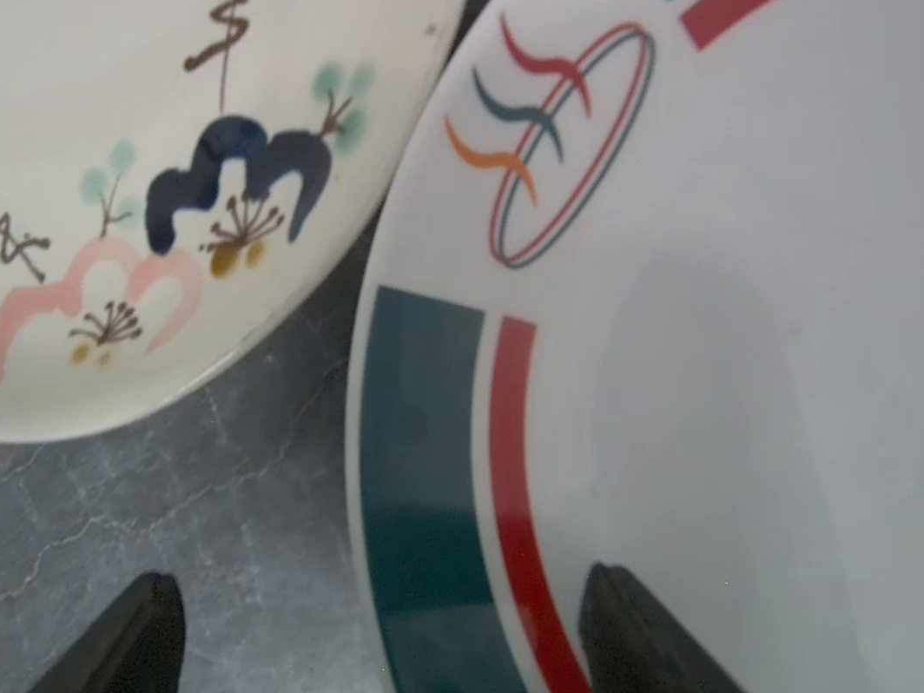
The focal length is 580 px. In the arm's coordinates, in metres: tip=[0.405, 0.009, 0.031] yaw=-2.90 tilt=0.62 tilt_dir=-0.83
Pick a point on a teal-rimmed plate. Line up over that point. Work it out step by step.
Teal-rimmed plate: at (873, 289)
Spot straight below the gripper: (372, 600)
Gap right in the image ~ 0.077 m
Gap up in the image ~ 0.047 m
Image right, in the arm's axes = (cos(yaw), sin(yaw)) = (cos(-2.90), sin(-2.90)) = (-0.971, -0.239)
Image up, in the arm's axes = (-sin(yaw), cos(yaw)) = (0.239, -0.971)
Move = gap right * image right + gap up * image up = 0.077 * (-0.971, -0.239) + 0.047 * (0.239, -0.971) = (-0.064, -0.064) m
Target = tip + move = (0.405, 0.009) + (-0.064, -0.064) = (0.341, -0.055) m
Length of the move = sqrt((-0.064)**2 + (-0.064)**2) = 0.091 m
Lined up before moving (within 0.02 m)? 0.091 >= 0.02, so no
